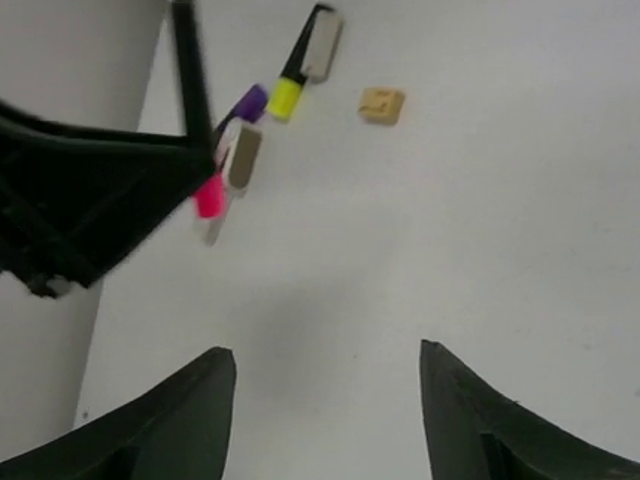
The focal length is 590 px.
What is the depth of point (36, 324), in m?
0.75
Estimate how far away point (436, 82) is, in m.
0.42
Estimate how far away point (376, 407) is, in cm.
41.2
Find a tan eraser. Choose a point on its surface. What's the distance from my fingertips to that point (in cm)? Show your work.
Where the fingertips would meet: pixel (326, 356), depth ≈ 14.9 cm
Tan eraser: pixel (330, 23), depth ≈ 49.8 cm
Ahead = object depth − fingertip depth = 49.8 − 14.9 = 34.9 cm
Right of the fingertips ≈ -0.9 cm
Down from the fingertips ≈ -23.7 cm
Total distance = √(ahead² + right² + down²) = √(34.9² + (-0.9)² + (-23.7)²) = 42.2 cm
